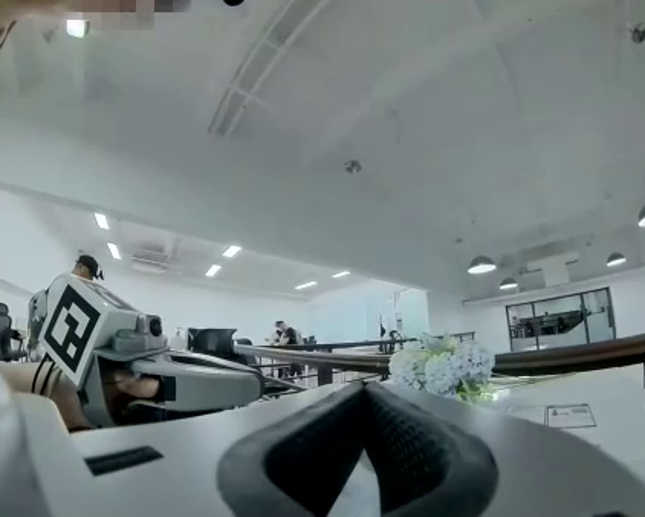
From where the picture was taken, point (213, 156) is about 262 centimeters away.
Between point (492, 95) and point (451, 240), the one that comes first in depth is point (492, 95).
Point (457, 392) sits 17 centimeters from the camera.
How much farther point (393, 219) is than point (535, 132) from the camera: 207 centimeters.
